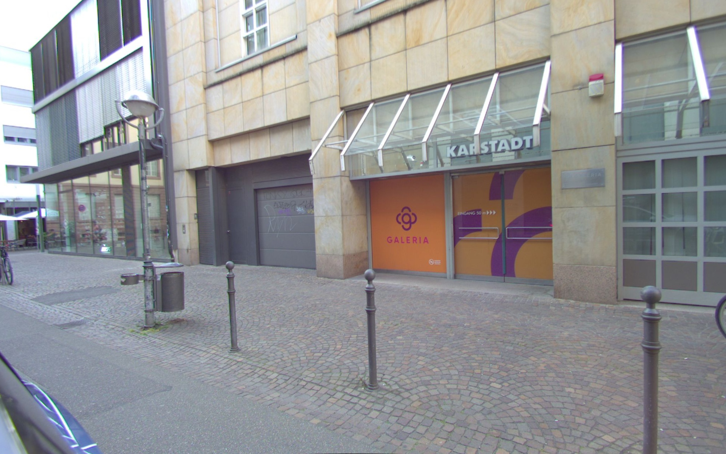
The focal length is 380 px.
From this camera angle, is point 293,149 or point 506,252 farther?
point 293,149

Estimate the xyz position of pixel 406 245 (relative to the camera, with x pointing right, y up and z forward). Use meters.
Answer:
(1.16, -0.46, 8.89)

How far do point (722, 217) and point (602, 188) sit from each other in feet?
5.11

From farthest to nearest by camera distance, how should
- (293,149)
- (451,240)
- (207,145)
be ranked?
(207,145) > (293,149) > (451,240)

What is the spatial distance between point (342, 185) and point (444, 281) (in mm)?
3076

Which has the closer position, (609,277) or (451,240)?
(609,277)

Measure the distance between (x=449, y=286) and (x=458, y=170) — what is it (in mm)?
2377

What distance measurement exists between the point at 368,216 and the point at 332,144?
218 cm

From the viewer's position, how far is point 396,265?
9083 millimetres

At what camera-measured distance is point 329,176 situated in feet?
28.9

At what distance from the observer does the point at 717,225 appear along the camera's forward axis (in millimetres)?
5332

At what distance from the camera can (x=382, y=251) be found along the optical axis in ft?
30.5

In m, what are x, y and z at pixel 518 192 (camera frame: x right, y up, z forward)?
(3.17, 0.64, 7.40)

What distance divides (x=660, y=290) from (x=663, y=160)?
187cm

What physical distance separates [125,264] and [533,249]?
44.9ft

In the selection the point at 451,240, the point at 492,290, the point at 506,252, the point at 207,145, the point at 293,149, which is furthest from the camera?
the point at 207,145

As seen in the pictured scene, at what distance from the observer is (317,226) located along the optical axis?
10.2m

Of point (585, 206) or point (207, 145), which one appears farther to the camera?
point (207, 145)

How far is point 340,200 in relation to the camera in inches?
341

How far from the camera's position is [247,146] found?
10.8m

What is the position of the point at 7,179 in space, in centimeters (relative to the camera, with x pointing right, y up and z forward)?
(-2592, 334, 2795)

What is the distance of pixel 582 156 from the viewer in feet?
19.2

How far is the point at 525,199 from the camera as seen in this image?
7351 millimetres
